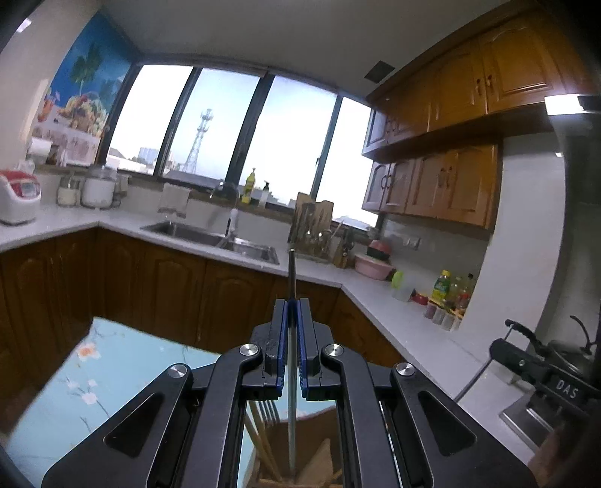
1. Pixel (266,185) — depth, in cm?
Roughly 166.5 centimeters.
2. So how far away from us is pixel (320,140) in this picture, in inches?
I'd say 71.2 inches.
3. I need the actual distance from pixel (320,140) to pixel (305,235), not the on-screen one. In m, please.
Close to 0.894 meters.
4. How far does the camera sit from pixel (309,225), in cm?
Estimated at 151.3 centimeters.
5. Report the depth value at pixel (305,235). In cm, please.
It's about 151.4 centimeters away.
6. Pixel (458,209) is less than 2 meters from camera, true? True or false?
true
